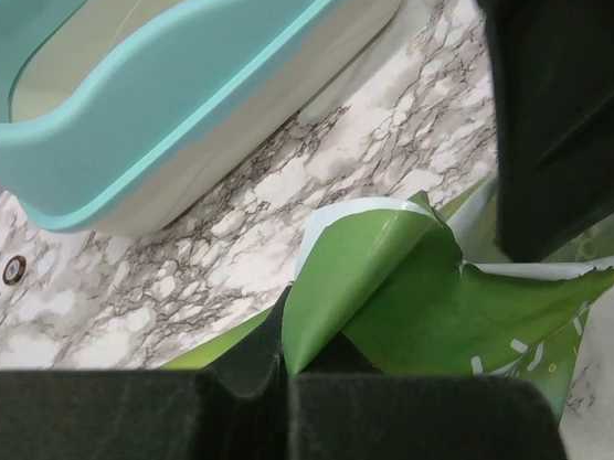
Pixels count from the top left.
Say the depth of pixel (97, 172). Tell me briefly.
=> The camera depth at pixel (97, 172) is 36.9 cm.
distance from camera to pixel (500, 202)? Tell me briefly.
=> The camera sees pixel (500, 202) at a depth of 13.9 cm.
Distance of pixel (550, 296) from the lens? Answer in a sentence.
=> From the viewpoint of this photo, pixel (550, 296) is 13.0 cm away.
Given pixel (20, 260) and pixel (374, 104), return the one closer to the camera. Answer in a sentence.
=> The nearer to the camera, of pixel (20, 260) and pixel (374, 104), is pixel (374, 104).
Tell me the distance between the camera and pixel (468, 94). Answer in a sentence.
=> Seen from the camera, pixel (468, 94) lies at a depth of 37.2 cm.
